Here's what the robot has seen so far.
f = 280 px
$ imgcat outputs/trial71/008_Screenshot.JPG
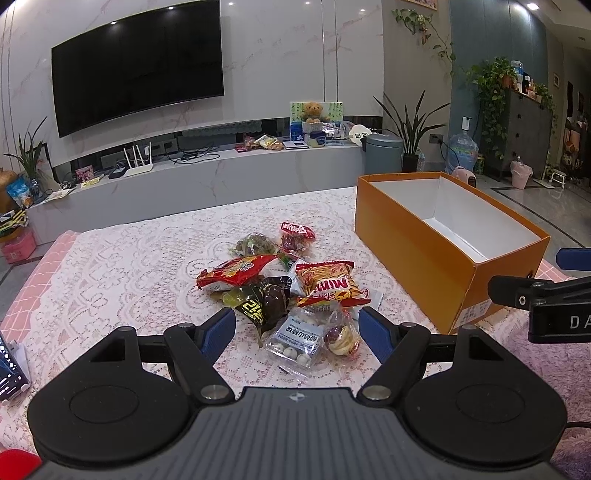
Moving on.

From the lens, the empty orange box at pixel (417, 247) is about 0.339m away.
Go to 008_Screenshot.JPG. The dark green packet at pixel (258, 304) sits 0.299m from the camera.
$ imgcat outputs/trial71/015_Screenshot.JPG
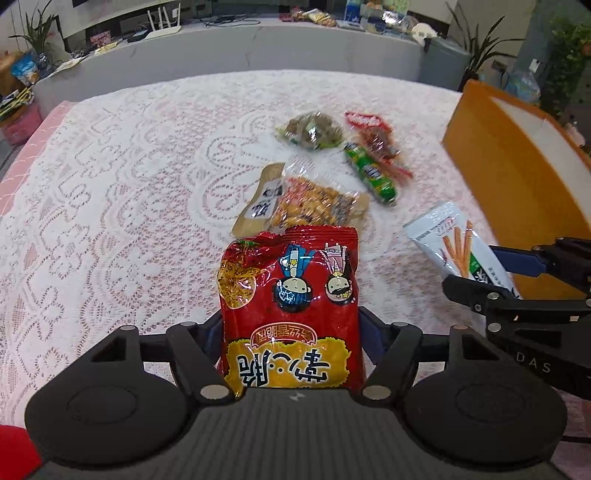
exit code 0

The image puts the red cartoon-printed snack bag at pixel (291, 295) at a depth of 0.133m.
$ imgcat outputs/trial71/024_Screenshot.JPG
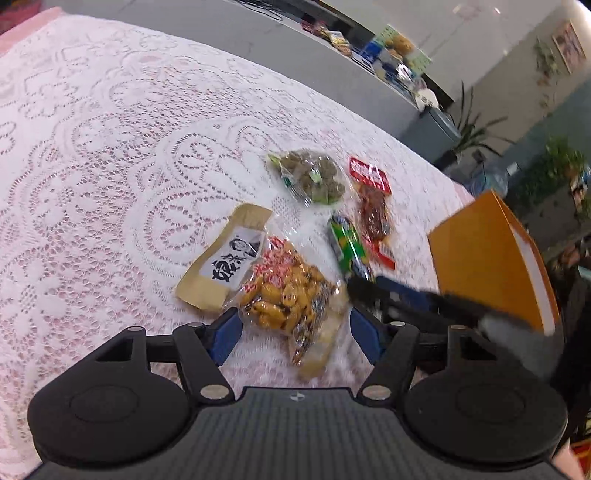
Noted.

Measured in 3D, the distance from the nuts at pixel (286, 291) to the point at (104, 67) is 0.315m.
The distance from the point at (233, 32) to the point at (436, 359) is 1.468m.
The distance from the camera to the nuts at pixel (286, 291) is 0.164m.
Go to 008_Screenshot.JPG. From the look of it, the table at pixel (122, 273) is 0.438m from the camera.
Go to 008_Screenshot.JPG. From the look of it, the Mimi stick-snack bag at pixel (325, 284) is 0.317m from the camera.
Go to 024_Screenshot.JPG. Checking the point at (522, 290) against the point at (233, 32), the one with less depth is the point at (522, 290).
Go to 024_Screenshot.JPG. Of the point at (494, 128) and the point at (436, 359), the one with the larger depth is the point at (494, 128).
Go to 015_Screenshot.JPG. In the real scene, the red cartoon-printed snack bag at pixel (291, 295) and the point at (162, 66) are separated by 1.586m, point to point.
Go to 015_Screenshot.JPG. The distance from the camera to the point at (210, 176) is 0.274m.
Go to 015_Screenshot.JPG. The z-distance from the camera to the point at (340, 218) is 0.236m.
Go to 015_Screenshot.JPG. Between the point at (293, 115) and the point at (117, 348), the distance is 0.354m.
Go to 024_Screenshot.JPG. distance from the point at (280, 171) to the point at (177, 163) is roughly 0.097m
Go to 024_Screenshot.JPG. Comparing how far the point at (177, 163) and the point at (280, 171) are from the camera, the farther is the point at (280, 171).
